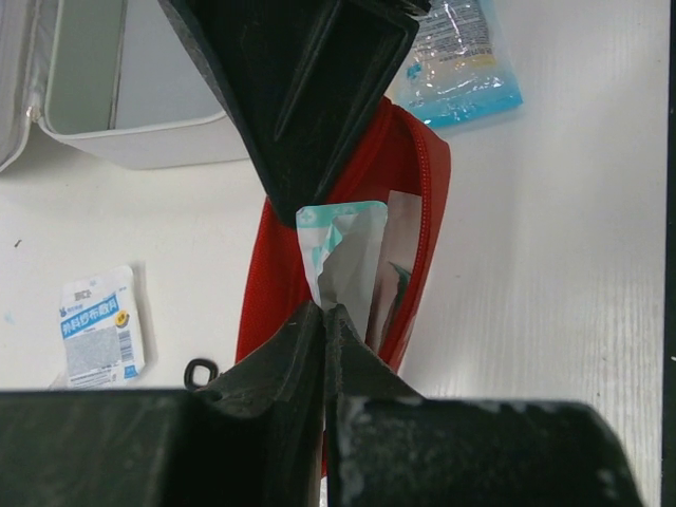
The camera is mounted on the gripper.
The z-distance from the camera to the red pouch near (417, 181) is 17.7 cm.
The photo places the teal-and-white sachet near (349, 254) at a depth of 13.5 cm.
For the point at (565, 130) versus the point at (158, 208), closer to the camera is the point at (565, 130).
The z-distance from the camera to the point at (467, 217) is 35.3 cm.
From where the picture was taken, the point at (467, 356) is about 33.9 cm away.
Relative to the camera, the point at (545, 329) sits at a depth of 32.3 cm.
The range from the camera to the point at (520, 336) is 32.9 cm.
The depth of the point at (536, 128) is 34.6 cm.
